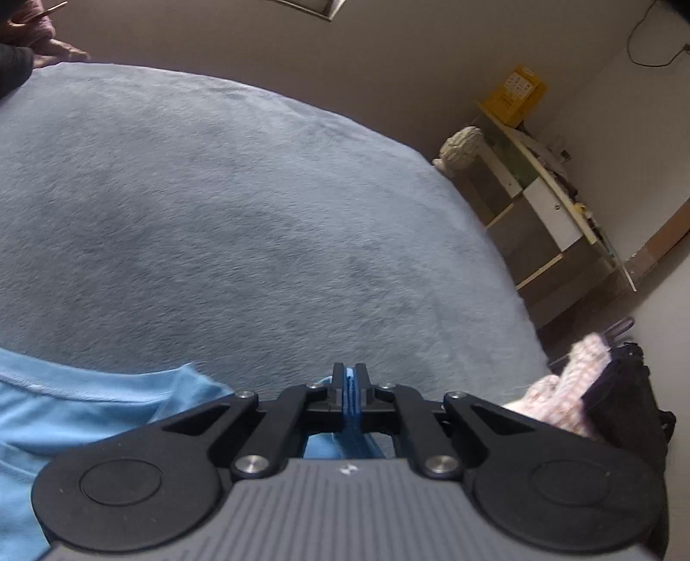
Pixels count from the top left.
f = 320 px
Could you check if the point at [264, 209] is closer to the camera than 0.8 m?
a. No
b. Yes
b. Yes
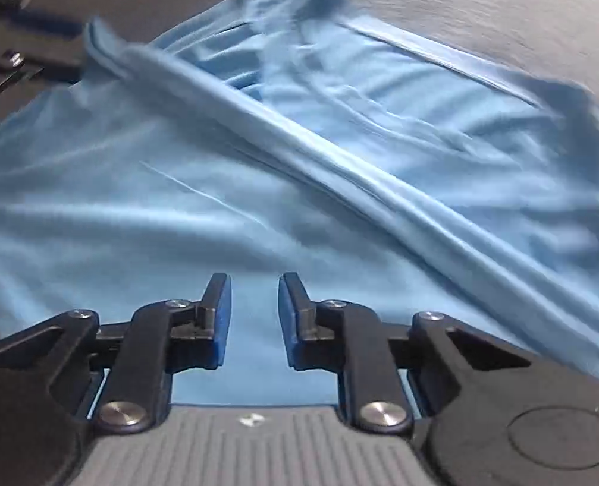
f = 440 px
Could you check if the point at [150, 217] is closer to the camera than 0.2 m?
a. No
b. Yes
a. No
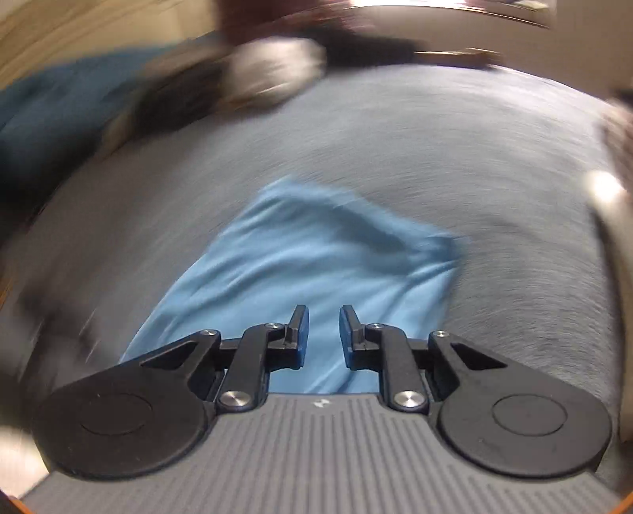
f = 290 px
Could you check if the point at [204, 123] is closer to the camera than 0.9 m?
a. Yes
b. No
a. Yes
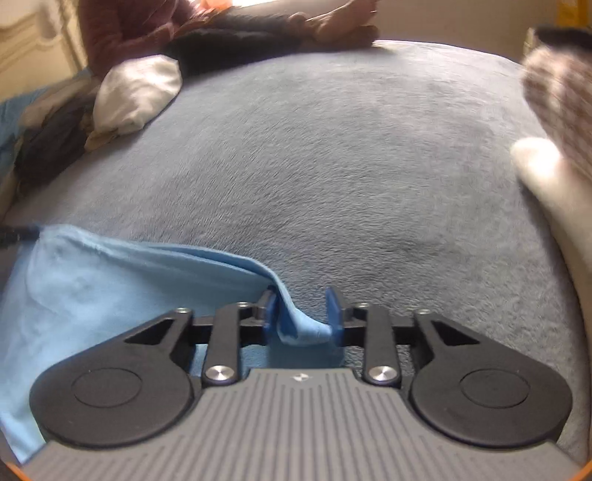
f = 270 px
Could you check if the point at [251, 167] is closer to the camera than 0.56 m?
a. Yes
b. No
a. Yes
